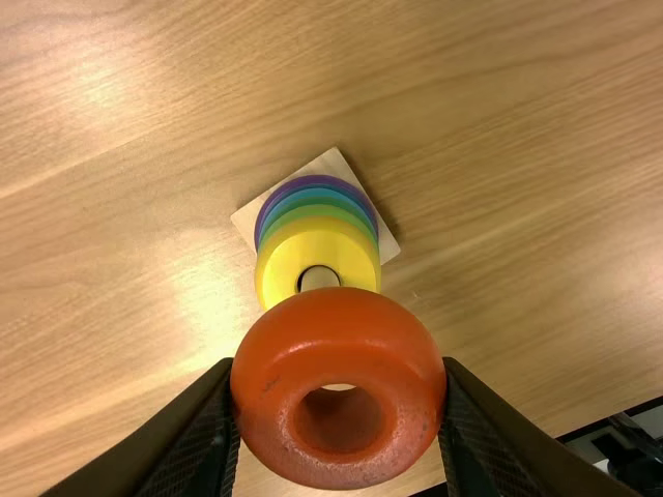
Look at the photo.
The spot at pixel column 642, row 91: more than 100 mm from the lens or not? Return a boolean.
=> true
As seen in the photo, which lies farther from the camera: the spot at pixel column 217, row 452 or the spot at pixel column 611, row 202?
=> the spot at pixel column 611, row 202
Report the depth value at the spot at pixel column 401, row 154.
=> approximately 282 mm
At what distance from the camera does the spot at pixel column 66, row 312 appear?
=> approximately 288 mm
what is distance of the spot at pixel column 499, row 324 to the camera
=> approximately 312 mm
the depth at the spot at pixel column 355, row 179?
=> approximately 264 mm
